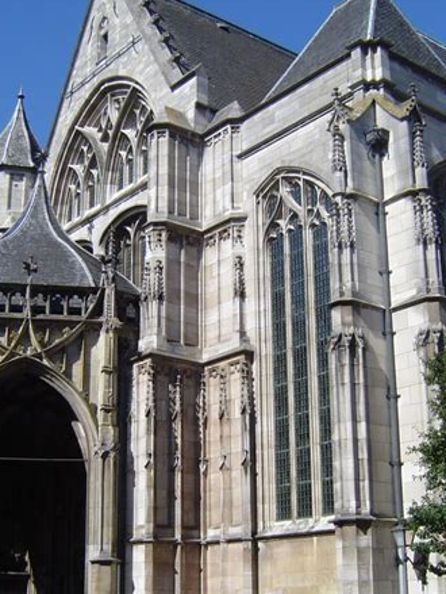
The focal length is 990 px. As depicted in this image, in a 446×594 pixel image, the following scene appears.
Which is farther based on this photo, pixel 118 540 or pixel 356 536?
pixel 118 540

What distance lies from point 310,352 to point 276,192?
4610 millimetres

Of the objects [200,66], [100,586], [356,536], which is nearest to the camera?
[356,536]

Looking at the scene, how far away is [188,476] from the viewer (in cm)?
2432

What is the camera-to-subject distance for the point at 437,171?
24.5m

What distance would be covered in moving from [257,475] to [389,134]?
859 cm

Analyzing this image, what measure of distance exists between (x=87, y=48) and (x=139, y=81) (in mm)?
4684

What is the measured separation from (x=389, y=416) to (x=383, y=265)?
3.38 m

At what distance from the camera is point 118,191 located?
106 feet

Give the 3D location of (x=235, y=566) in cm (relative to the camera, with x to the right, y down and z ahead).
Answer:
(30, 634, 2321)

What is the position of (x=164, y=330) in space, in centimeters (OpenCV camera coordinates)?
(-149, 86, 2518)

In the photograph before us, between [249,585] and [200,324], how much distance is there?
7.02 m

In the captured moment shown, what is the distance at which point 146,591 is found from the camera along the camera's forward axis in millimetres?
22946

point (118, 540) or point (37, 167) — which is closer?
point (118, 540)

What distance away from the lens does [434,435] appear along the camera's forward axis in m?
18.1

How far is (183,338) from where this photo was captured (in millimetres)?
25587

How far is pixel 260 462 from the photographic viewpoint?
23961mm

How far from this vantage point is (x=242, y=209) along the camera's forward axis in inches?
1045

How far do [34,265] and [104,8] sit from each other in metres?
13.2

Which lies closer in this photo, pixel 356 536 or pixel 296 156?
pixel 356 536

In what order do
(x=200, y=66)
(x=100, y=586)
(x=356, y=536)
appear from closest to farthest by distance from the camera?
(x=356, y=536) < (x=100, y=586) < (x=200, y=66)

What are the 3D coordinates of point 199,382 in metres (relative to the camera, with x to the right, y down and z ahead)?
(-0.61, 2.19, 25.48)

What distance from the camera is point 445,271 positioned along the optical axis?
2385 cm
